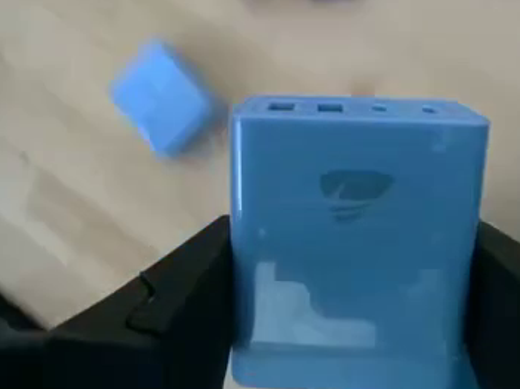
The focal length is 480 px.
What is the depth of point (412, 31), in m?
0.266
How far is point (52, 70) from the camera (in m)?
0.324
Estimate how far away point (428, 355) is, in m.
0.088
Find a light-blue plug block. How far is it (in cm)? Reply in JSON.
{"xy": [163, 99], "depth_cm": 27.2}
